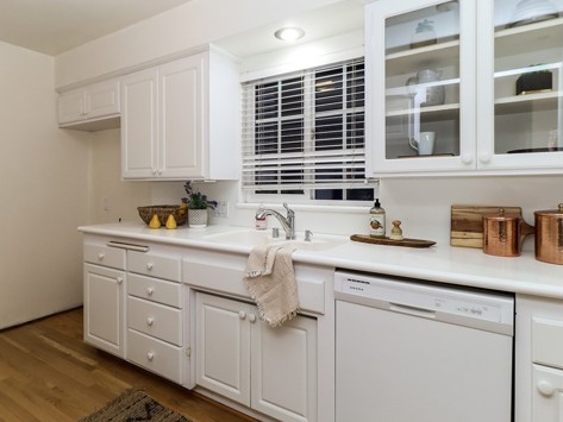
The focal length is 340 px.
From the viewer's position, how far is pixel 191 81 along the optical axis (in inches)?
90.7

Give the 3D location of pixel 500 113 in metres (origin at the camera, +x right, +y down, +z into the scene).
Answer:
(0.90, -0.41, 1.51)

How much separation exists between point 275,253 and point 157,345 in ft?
3.47

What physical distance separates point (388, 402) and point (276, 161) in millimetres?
1604

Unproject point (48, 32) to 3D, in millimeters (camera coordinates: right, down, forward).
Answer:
(-1889, -1441, 2653)

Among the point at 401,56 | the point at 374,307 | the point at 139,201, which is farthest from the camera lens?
the point at 139,201

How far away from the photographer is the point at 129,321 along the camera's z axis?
7.19 feet

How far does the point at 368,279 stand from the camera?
1412mm

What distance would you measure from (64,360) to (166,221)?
123 centimetres

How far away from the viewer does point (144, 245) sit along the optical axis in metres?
2.11

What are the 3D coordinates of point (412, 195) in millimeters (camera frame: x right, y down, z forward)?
(707, -84, 1939)

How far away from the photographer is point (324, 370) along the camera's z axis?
1.54m

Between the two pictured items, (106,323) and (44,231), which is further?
(44,231)

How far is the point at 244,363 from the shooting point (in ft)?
5.82

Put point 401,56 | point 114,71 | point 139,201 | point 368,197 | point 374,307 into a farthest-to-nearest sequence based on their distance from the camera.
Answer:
point 139,201 > point 114,71 > point 368,197 > point 401,56 > point 374,307

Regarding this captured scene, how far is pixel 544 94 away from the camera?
1.45 metres

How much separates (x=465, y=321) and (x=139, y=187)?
112 inches

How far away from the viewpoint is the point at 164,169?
2.44 metres

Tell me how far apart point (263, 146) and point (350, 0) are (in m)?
1.07

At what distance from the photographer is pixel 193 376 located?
196cm

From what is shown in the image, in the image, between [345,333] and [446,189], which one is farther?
[446,189]

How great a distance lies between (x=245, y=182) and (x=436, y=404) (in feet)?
5.84

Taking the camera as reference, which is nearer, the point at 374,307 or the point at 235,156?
the point at 374,307
